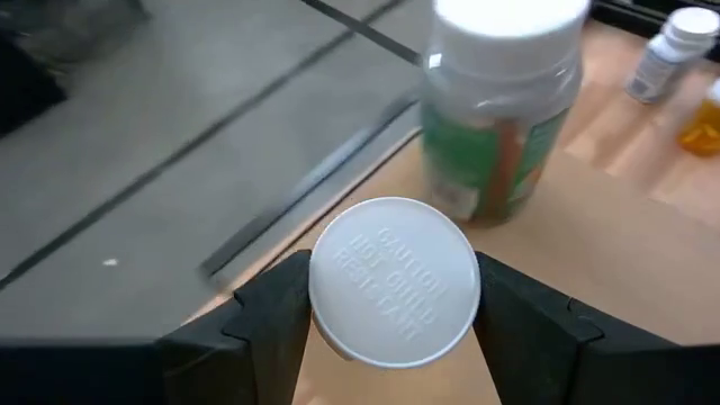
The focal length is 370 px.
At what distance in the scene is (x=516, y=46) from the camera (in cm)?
11.3

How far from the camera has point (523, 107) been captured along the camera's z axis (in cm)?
12.7

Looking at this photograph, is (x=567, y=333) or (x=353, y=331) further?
(x=353, y=331)

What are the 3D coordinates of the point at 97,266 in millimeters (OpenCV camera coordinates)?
(-991, 228, 1347)

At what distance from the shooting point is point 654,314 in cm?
16.1

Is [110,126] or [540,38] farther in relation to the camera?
[110,126]

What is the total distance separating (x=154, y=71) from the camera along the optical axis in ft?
6.332

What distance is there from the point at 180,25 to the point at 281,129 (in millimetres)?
1176

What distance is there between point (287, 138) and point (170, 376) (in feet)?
5.006

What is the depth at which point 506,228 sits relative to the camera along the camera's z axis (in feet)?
0.638

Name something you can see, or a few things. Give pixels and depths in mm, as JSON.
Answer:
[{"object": "white cap", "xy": [395, 280], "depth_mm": 92}, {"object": "green-labelled medicine bottle", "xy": [501, 124], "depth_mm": 132}]

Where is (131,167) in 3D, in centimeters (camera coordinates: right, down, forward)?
(-101.3, -16.7, 158.1)

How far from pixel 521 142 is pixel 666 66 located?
1.058 ft

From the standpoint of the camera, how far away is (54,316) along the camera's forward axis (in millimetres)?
1269

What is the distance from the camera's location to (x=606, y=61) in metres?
0.416

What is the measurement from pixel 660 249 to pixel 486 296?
0.140 meters

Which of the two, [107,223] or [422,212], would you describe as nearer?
[422,212]

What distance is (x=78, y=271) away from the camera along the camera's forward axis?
135.2 cm
